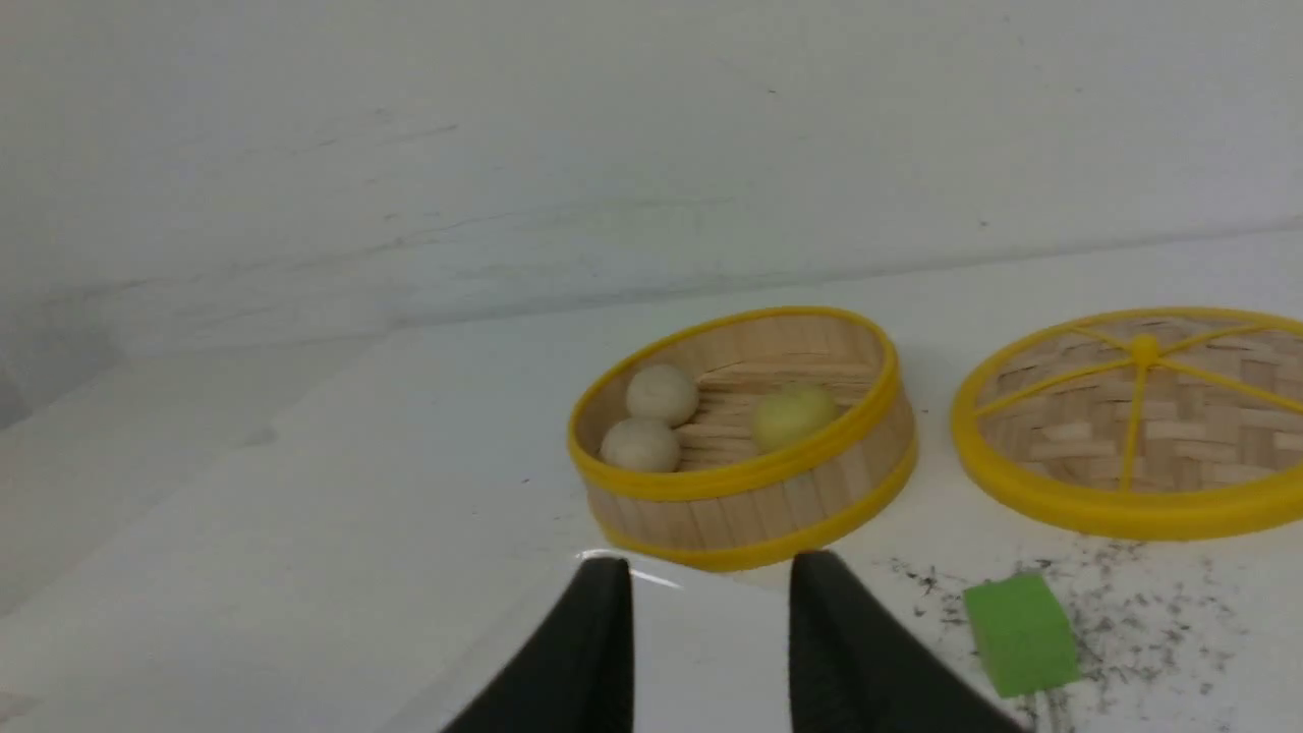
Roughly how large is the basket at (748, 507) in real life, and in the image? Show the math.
Real size: about 20.0 cm
Opposite edges: (587, 495), (902, 387)
Apparent size = sqrt((902 - 587)^2 + (495 - 387)^2) = 333 px
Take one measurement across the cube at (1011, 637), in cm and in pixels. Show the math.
Real size: about 3.8 cm
Opposite edges: (977, 647), (1068, 622)
Apparent size = sqrt((1068 - 977)^2 + (647 - 622)^2) = 94 px
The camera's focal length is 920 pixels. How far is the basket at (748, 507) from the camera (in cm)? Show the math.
Distance from the camera = focal length * real size / apparent size = 920 * 20.0 / 333 = 55.3 cm
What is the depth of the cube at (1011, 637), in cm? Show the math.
Distance from the camera = focal length * real size / apparent size = 920 * 3.8 / 94 = 37.2 cm
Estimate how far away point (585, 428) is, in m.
0.614
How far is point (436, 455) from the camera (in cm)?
78.4
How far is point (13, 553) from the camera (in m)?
0.866
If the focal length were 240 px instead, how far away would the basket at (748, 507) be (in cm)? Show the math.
Distance from the camera = focal length * real size / apparent size = 240 * 20.0 / 333 = 14.4 cm
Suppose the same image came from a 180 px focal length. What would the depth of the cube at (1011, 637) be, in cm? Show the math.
Distance from the camera = focal length * real size / apparent size = 180 * 3.8 / 94 = 7.3 cm
